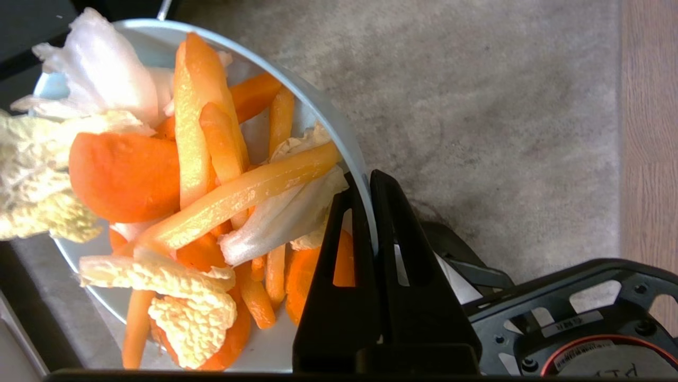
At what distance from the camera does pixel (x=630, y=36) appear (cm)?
59 centimetres
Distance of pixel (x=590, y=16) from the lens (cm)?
59 centimetres
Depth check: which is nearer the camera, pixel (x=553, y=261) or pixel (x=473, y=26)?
pixel (x=473, y=26)
